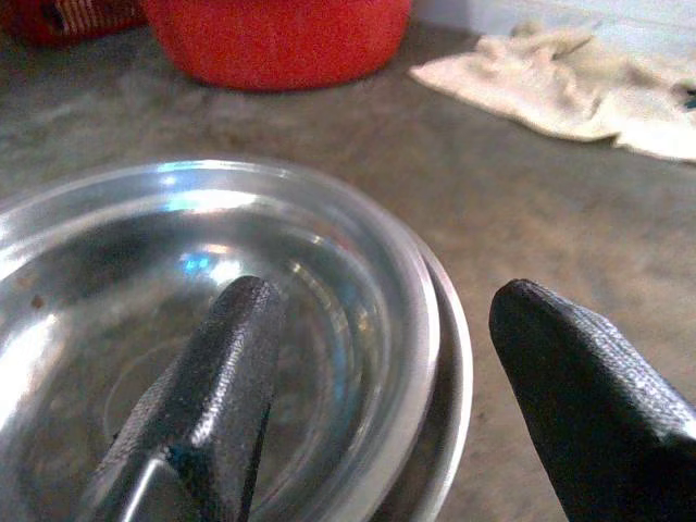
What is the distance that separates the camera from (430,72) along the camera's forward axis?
0.360 meters

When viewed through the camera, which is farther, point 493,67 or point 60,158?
point 493,67

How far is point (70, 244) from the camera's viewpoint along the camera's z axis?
6.05 inches

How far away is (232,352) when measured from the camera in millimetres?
68

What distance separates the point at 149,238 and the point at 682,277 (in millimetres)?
230

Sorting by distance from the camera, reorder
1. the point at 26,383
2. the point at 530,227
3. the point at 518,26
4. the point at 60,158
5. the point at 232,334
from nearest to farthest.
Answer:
the point at 232,334
the point at 26,383
the point at 530,227
the point at 60,158
the point at 518,26

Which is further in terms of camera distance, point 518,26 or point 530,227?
point 518,26

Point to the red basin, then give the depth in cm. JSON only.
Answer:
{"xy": [277, 37], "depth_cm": 27.9}

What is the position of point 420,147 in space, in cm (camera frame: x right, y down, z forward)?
(4.6, -7.0, 28.1)

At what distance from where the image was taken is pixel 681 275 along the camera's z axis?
0.656 ft

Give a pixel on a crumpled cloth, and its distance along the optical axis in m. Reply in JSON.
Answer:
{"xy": [566, 82], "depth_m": 0.335}

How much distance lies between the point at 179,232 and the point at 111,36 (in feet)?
1.235

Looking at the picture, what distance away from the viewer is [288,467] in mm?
127

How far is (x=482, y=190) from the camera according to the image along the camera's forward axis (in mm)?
247

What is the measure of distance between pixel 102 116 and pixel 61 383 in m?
0.227

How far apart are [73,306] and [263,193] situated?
79 millimetres

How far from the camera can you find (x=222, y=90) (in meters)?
0.336

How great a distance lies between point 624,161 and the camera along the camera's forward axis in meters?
0.270

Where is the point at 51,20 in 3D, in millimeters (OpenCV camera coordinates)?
(-272, -218, 403)
